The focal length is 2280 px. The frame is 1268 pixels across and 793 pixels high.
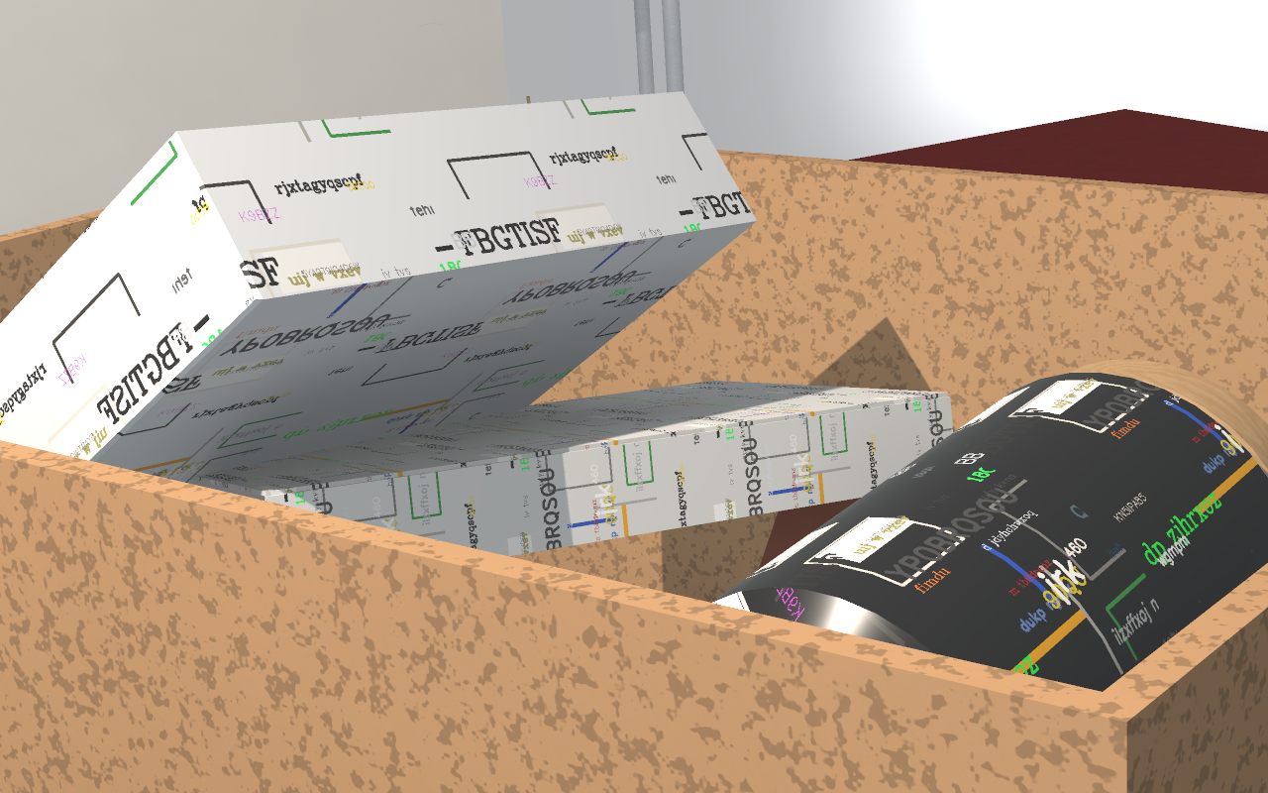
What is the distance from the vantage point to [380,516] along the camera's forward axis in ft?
1.60

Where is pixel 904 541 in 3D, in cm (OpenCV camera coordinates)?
(4.9, 2.6, 41.2)

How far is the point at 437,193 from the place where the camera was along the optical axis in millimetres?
491

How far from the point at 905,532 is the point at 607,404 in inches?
8.06

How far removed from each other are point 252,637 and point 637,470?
0.14m

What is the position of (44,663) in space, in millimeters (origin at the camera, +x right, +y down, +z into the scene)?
(-113, 51, 439)

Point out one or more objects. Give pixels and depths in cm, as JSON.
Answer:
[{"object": "box", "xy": [358, 279], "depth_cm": 46.1}]

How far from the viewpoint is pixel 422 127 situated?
0.50m

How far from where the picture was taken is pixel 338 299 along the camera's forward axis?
462mm

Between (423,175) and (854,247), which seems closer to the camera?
(423,175)

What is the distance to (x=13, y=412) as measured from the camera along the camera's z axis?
49.2 centimetres

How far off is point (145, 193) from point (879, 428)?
187mm

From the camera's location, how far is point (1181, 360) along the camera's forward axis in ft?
1.97

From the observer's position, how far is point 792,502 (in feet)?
1.75

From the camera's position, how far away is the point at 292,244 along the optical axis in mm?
453

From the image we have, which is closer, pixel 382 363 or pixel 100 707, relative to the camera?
pixel 100 707

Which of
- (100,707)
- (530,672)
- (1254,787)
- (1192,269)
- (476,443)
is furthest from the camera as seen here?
(1192,269)

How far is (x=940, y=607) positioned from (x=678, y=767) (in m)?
0.07
